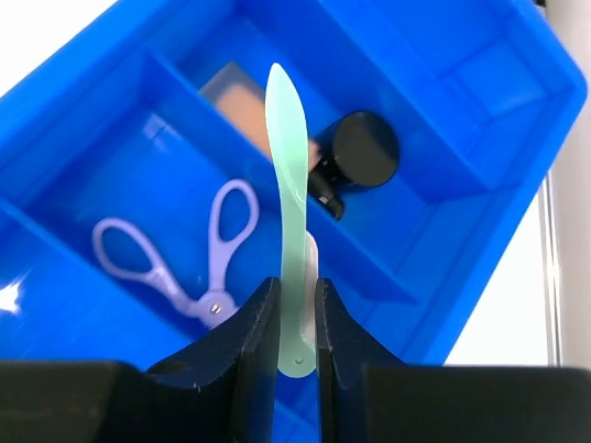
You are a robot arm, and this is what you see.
distant one of the spot at (x=570, y=273), the spot at (x=504, y=232):
The spot at (x=570, y=273)
depth reading for the spot at (x=70, y=84):
14.9 cm
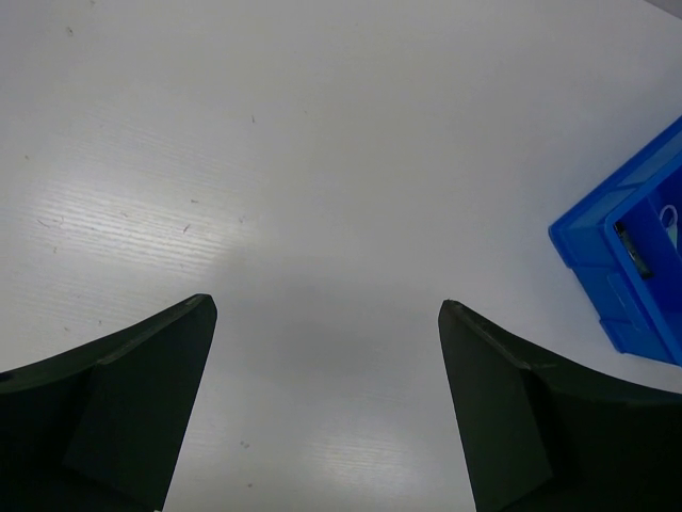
distant one of the spot at (x=17, y=234), the spot at (x=305, y=427):
The spot at (x=305, y=427)
depth reading for the spot at (x=1, y=310):
34.7 cm
